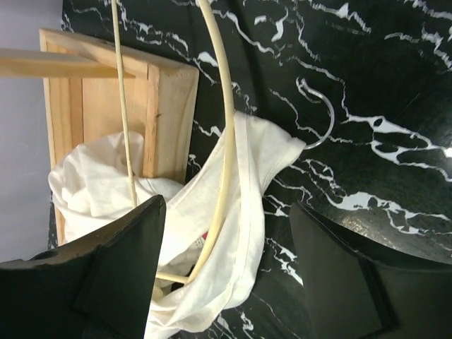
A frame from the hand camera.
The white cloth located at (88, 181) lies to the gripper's left.
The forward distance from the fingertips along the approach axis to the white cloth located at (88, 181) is 93 mm.
